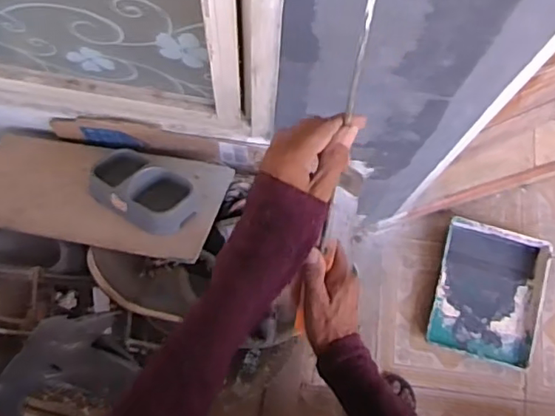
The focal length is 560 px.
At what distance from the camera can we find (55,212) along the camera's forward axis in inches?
38.60

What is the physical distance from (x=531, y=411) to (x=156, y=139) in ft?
3.991

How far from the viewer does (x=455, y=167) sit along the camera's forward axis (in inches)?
60.59

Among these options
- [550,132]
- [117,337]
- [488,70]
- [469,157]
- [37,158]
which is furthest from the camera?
[550,132]

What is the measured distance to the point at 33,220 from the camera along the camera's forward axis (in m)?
0.963

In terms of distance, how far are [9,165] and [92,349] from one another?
1.253 ft

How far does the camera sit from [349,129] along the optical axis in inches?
19.15

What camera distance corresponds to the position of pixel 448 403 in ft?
4.996

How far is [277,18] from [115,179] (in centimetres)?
43.8

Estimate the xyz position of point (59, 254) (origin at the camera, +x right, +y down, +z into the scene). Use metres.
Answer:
(-0.380, 0.081, 0.975)

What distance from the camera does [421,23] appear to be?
639 millimetres

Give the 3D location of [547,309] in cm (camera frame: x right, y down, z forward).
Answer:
(74.5, 28.0, 157.2)

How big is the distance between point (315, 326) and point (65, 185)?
2.050ft

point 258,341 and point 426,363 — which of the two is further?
point 426,363

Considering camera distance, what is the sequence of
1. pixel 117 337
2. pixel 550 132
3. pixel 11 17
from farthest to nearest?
pixel 550 132, pixel 117 337, pixel 11 17

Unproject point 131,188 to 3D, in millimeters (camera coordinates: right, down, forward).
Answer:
(-251, -34, 960)

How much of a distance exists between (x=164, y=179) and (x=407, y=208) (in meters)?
0.804

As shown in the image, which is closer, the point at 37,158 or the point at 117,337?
the point at 117,337

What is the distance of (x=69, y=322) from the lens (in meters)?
0.873

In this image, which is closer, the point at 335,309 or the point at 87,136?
the point at 335,309

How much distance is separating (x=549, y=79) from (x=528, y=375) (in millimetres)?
805

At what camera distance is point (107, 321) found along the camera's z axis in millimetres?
890

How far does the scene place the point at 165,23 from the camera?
2.507 ft
